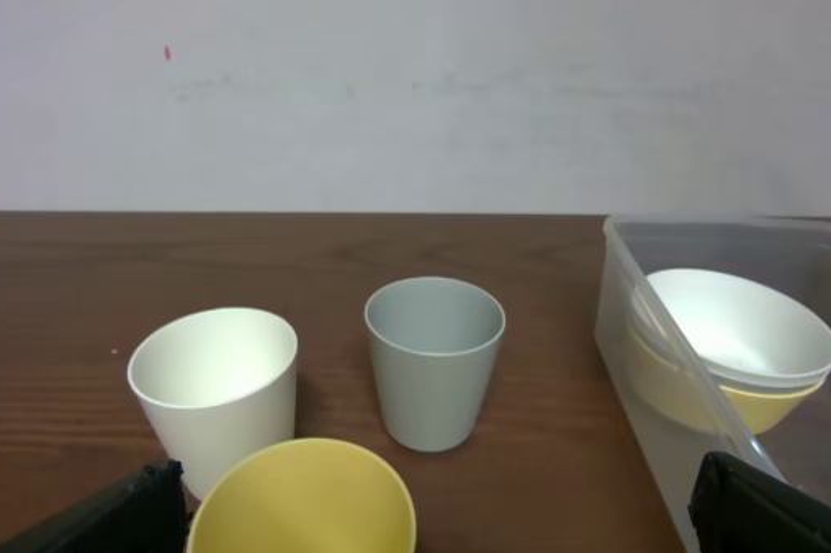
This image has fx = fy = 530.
With columns numbered from the left edge, is the column shift that would bring the yellow bowl @ 663,383 to the centre negative or positive?
Negative.
Suppose the gripper grabbed at its current spot and missed the white cup @ 213,365; from the camera's view, was the white cup @ 213,365 to the left or right of the miss?
Left.
Scrolling through this picture from its upper end, which of the white cup @ 213,365 or the yellow cup @ 303,522 do you come across first?
The white cup.
Suppose the image is rotated 180 degrees. Which of the yellow cup @ 303,522 or the white cup @ 213,365 would end up nearer the top edge?
The yellow cup.
Suppose two grippers wait at opposite side edges of the image. Which one, left or right, has the longer reach to the white cup @ 213,365?
Right.
